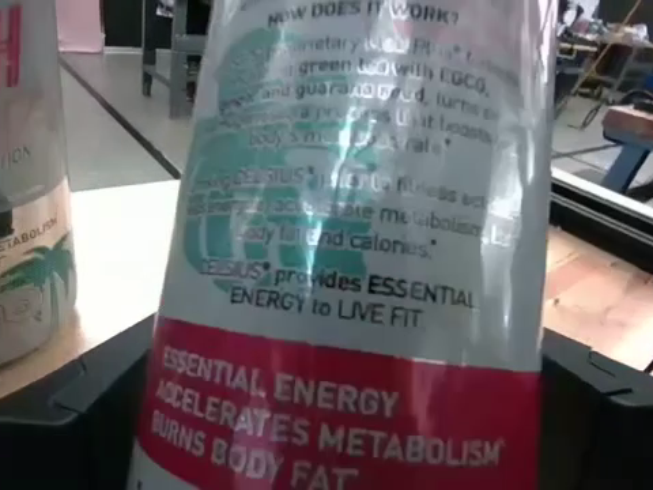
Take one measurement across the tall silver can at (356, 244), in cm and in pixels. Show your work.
True span ≈ 6.0 cm
Opposite edges: (172, 239), (544, 251)
Apparent span = √((544 − 172)² + (251 − 239)²) = 372 px
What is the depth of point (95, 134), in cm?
266.5
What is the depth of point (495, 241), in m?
0.06
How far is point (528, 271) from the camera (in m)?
0.07
